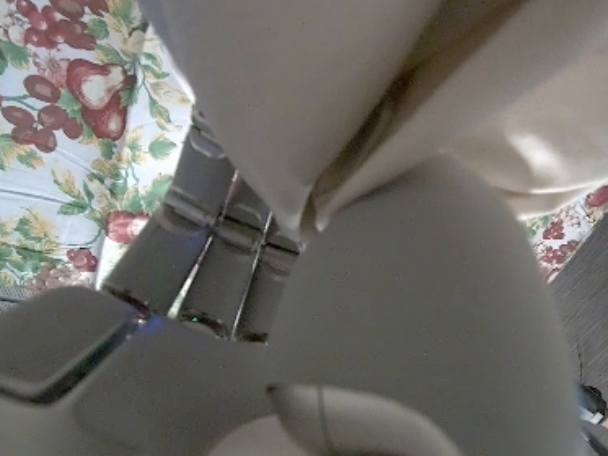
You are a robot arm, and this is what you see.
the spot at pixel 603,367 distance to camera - 148 cm
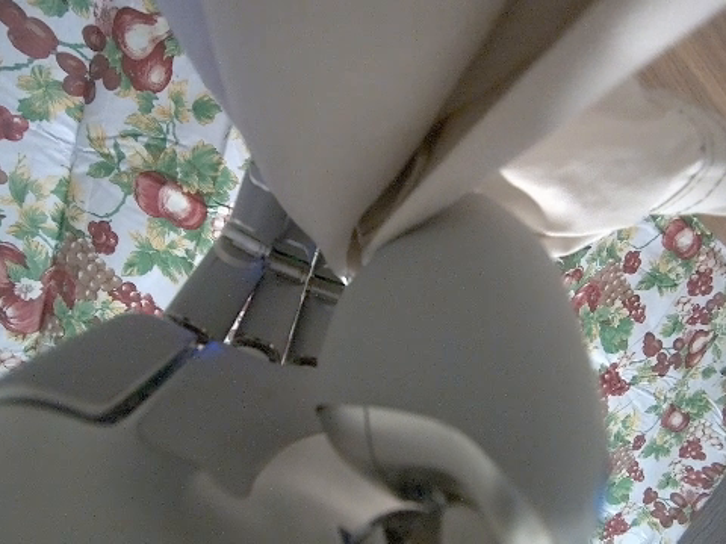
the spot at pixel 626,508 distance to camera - 83 cm
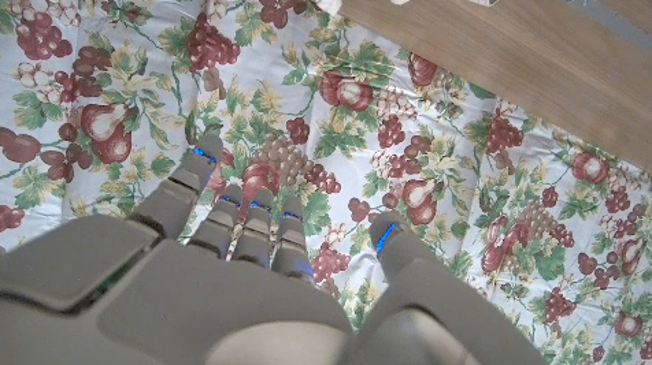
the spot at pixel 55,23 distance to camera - 39 cm
